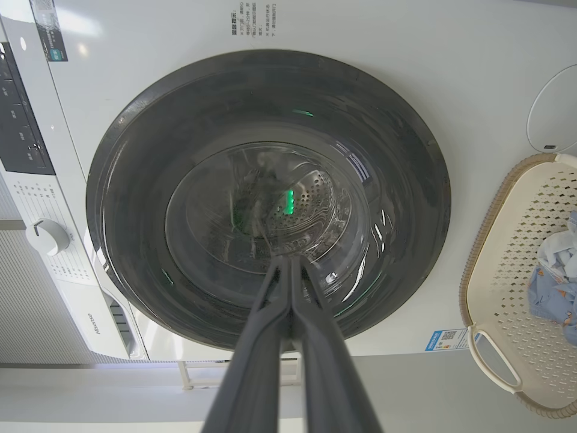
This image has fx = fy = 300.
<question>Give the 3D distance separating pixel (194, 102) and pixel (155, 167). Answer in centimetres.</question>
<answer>8.3</answer>
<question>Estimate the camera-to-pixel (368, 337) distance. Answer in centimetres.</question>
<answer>55.0</answer>
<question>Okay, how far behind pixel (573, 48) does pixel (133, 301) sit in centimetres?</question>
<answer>10.0</answer>
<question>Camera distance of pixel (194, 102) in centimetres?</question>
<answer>29.2</answer>
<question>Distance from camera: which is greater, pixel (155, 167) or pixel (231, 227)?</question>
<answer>pixel (231, 227)</answer>
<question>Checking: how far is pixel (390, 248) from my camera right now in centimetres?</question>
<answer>40.6</answer>
